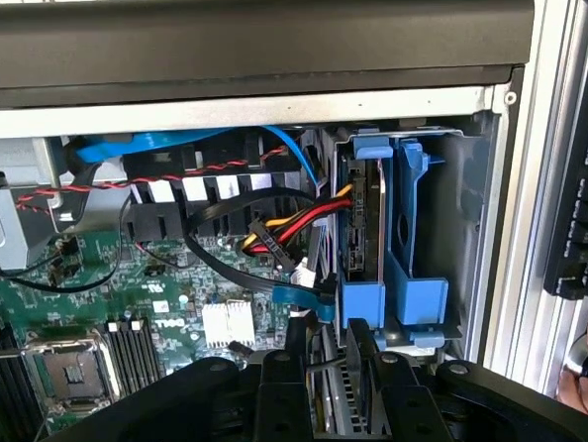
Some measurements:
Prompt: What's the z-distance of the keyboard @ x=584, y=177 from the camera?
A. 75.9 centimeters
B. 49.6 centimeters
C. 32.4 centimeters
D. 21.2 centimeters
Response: C

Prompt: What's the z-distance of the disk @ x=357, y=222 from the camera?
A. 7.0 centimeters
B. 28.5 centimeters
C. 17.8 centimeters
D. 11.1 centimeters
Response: C

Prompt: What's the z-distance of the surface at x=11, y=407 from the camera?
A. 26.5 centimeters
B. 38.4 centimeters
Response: B

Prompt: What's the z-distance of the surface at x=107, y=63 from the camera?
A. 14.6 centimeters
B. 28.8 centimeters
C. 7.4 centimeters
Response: A

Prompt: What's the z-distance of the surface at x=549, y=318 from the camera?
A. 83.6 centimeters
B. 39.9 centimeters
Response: B

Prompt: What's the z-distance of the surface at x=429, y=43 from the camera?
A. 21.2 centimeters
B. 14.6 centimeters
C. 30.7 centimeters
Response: B

